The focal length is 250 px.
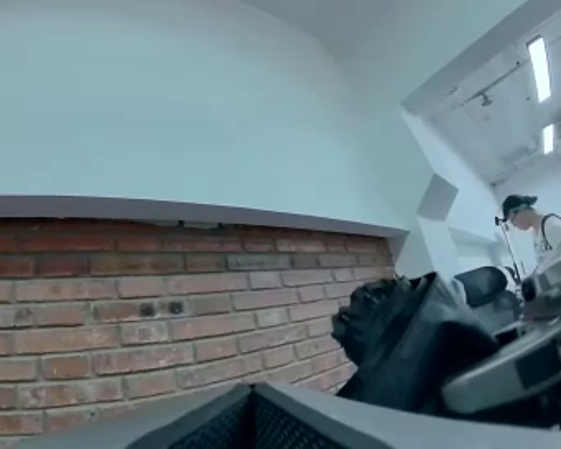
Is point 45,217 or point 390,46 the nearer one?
point 45,217

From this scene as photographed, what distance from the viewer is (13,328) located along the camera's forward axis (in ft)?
1.017

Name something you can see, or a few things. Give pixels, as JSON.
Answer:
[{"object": "umbrella", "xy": [410, 333]}]

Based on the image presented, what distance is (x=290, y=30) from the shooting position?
5.097 feet

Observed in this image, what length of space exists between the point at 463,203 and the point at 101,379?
2596 millimetres

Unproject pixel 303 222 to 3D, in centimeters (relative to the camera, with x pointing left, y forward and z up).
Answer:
(-7.4, 79.9, 0.6)

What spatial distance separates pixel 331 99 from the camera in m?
1.269

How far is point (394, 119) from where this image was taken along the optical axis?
124.2cm

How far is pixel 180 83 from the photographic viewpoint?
2.268 ft

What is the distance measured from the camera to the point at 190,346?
52.2cm

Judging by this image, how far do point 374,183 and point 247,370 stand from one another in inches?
36.82

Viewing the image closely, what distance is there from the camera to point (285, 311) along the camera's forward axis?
0.721 m

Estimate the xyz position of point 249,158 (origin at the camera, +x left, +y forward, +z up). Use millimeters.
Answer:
(87, 707, 191)

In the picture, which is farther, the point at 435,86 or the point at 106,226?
the point at 435,86

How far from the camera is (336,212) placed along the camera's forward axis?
84.5 cm

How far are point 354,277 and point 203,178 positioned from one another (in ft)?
2.301

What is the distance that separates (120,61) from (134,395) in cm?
91.9

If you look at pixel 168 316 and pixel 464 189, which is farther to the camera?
pixel 464 189
